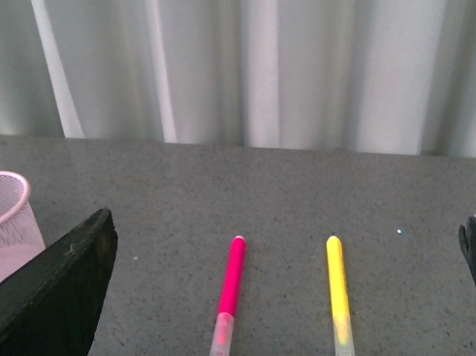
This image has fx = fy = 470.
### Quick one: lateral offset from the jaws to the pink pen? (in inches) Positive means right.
-0.8

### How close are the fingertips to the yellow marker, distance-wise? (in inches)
12.7

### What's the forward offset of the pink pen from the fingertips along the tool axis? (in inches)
9.5

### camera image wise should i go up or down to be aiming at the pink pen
down

